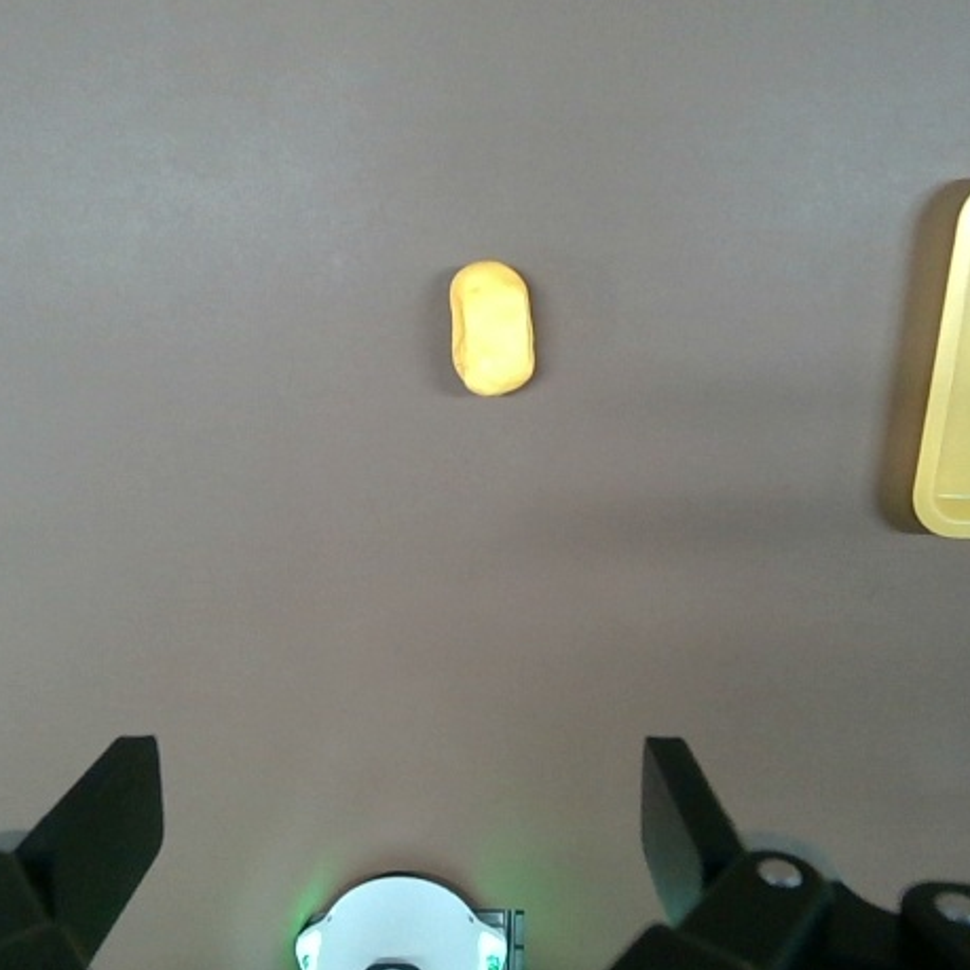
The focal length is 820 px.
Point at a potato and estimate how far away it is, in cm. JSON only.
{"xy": [495, 328], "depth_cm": 55.1}
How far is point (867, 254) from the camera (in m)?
0.589
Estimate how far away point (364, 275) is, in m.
0.597
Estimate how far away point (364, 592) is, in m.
0.654
